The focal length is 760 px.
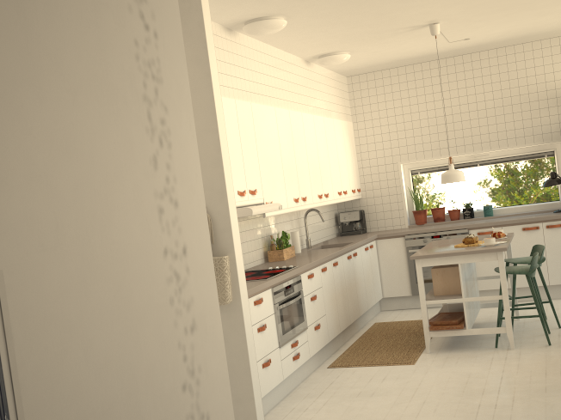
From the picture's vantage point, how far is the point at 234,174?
5.80 meters

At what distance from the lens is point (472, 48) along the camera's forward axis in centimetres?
884

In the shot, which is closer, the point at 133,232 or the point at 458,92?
the point at 133,232

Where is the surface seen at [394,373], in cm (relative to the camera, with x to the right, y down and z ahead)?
(91, 131, 614)

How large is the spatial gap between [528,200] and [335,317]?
3.41m

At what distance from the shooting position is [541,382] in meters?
5.38

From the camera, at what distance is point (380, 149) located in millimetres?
9586

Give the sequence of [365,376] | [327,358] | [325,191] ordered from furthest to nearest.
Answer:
[325,191]
[327,358]
[365,376]

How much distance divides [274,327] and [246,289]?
669mm

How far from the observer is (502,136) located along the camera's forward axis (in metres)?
9.12

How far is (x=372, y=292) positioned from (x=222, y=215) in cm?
410

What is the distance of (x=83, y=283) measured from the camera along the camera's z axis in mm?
1340

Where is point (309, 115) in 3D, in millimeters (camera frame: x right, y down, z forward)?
(292, -968, 7888)

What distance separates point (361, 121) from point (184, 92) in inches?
313

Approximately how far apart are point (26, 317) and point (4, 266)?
9cm

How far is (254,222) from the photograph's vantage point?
6.99 metres

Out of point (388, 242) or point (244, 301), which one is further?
point (388, 242)

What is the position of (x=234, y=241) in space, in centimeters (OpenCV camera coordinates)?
(-30, 21, 493)

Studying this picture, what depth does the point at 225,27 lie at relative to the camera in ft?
19.7

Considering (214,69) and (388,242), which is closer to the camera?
(214,69)

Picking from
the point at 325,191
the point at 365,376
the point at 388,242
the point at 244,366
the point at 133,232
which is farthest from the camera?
the point at 388,242

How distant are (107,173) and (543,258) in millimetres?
6325

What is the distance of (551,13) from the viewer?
7.41 meters
